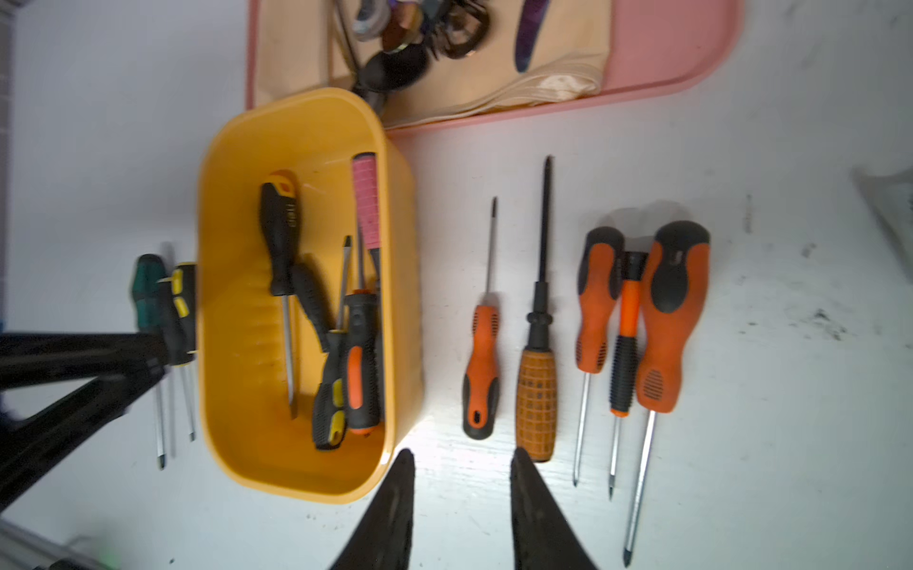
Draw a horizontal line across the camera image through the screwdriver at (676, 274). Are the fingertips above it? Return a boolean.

false

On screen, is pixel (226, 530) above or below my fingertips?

below

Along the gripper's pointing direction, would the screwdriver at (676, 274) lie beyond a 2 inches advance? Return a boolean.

true

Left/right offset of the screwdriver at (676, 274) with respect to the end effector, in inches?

right 4.6 inches

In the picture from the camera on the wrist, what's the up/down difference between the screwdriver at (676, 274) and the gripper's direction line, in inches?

up 0.6 inches

